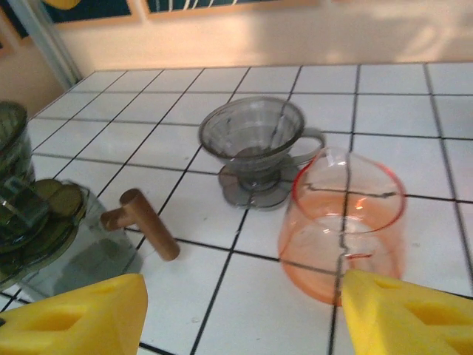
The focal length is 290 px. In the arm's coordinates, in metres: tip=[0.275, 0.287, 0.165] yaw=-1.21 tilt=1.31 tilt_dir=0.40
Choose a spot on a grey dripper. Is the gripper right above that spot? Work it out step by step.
Grey dripper: at (255, 137)
Where the gripper would land: below the picture
Error right in the picture: about 0.001 m
Error up in the picture: about 0.235 m
Picture right, in the arm's axes = (cos(yaw), sin(yaw)) = (cos(-1.21), sin(-1.21)) = (0.353, -0.936)
Picture up, in the arm's axes = (-sin(yaw), cos(yaw)) = (0.936, 0.353)
Move = error right * picture right + error up * picture up = 0.001 * (0.353, -0.936) + 0.235 * (0.936, 0.353) = (0.220, 0.082) m
New position = tip + move = (0.275, 0.287) + (0.220, 0.082) = (0.495, 0.369) m
Distance to move = sqrt(0.220^2 + 0.082^2) = 0.235 m
Lined up (within 0.02 m)? 0.235 >= 0.02, so no
